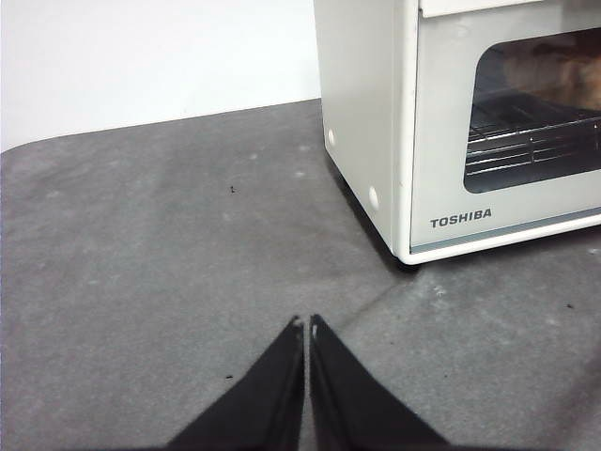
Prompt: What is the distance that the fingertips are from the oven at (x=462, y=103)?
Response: 6.2 in

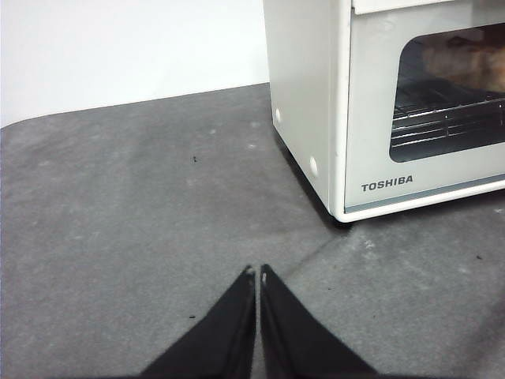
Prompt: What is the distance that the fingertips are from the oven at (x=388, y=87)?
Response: 6.2 in

